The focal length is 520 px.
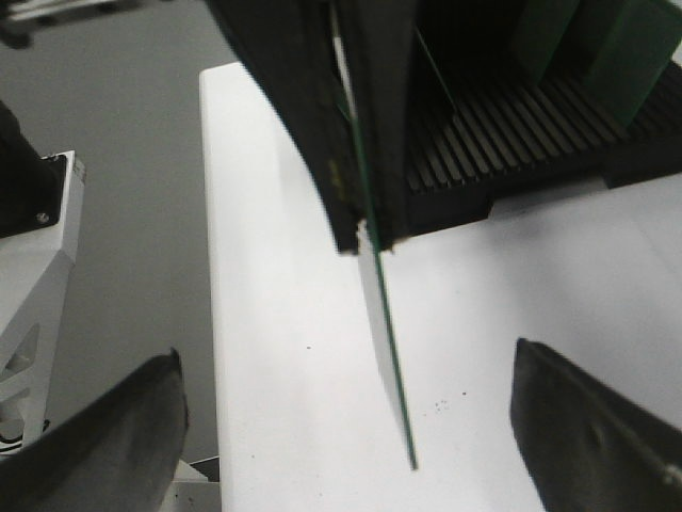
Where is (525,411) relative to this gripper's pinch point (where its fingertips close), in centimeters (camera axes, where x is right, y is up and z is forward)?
(3.5, -0.2, -0.8)

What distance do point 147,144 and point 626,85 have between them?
1.466m

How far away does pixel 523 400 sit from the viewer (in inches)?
4.29

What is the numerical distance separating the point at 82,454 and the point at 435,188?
295 millimetres

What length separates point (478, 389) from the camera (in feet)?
0.979

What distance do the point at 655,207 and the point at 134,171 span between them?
1.423m

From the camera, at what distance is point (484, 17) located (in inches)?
16.54

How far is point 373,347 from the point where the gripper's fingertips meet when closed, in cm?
21.0

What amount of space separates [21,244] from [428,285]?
1.041 ft

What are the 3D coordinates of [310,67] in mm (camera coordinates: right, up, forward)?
(-6, 36, 109)

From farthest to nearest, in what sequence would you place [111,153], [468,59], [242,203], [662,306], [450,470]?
[111,153] → [468,59] → [242,203] → [662,306] → [450,470]

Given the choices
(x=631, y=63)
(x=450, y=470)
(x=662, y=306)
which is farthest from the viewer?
(x=631, y=63)

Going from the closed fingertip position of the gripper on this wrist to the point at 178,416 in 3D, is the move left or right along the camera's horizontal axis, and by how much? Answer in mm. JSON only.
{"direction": "left", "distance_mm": 37}

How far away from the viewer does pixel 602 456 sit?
80 mm

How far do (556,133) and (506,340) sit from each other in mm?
147

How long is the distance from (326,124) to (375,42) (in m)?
0.020

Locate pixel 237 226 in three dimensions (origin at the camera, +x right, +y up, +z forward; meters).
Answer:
(-0.076, 0.013, 0.395)

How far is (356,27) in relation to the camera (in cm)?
11.0

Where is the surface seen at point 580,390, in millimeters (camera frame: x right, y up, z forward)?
(41, -25, 90)

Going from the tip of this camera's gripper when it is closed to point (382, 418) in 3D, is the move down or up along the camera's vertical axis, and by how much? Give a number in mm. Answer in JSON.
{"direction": "down", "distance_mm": 66}

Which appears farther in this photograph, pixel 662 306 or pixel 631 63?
pixel 631 63

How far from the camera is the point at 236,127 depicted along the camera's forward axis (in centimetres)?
46.5

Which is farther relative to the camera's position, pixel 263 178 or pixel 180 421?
pixel 263 178

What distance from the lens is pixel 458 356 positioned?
1.022ft

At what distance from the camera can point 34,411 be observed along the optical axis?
0.470m

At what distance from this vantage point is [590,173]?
357 millimetres

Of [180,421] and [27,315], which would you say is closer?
[180,421]
